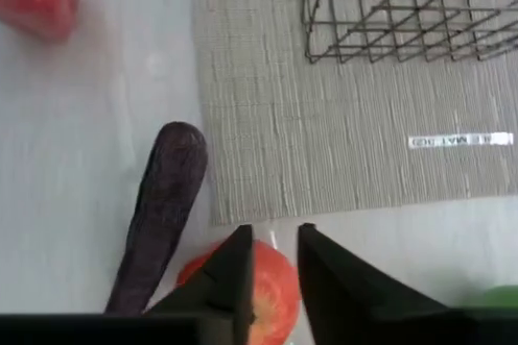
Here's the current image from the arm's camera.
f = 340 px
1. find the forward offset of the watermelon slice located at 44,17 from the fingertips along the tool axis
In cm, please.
approx. 12.7 centimeters
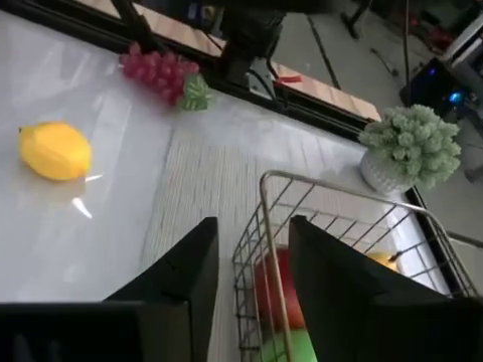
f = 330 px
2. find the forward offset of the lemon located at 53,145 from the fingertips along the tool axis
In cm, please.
approx. 19.6 centimeters
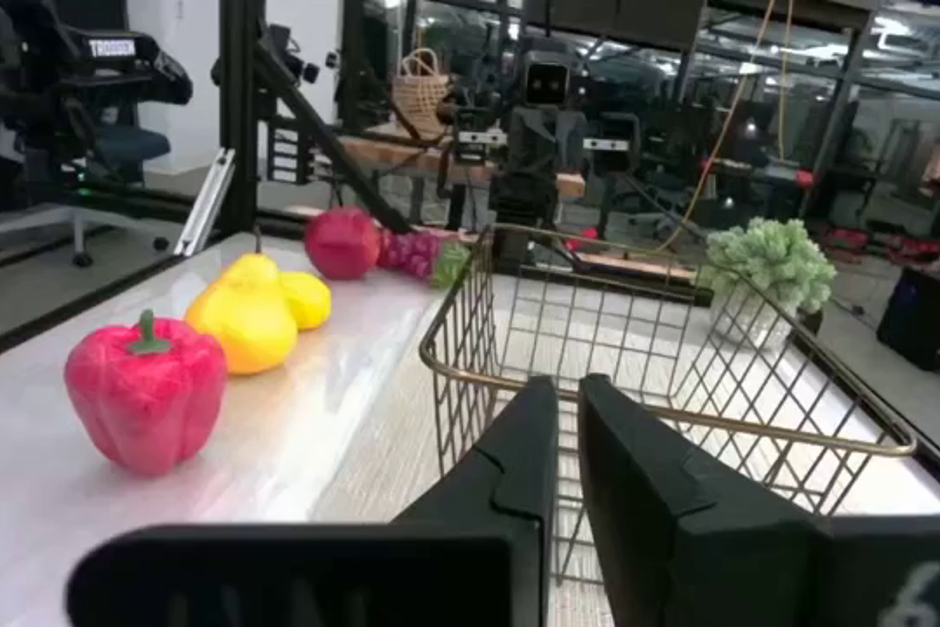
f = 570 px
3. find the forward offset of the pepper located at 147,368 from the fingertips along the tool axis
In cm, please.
approx. 16.3 centimeters
